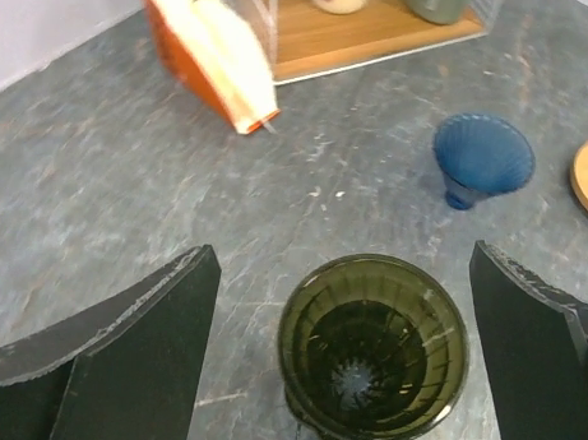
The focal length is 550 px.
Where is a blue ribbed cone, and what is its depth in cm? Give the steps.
Position in the image: (485, 156)
Endpoints: (440, 167), (528, 144)
Apparent size = √((528 - 440)² + (167 - 144)²) = 91 px
True size ≈ 8.6 cm
Distance from the camera = focal length × true size / apparent size = 550 × 8.6 / 91 = 52.0 cm
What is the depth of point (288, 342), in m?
0.30
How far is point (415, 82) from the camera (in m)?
0.66
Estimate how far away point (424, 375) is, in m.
0.33
